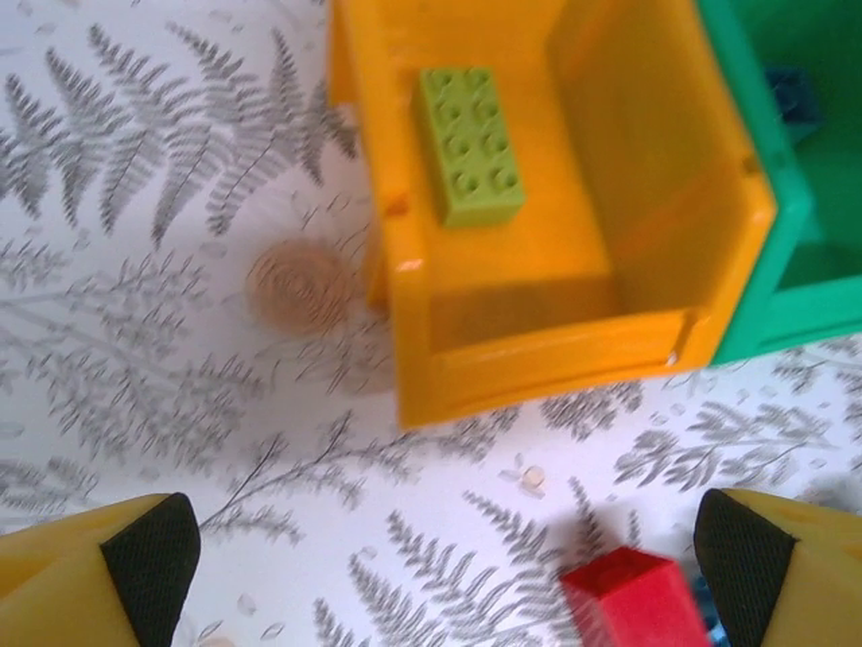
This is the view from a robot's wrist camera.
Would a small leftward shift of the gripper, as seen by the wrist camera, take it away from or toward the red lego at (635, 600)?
away from
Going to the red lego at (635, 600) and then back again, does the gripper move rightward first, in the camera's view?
yes
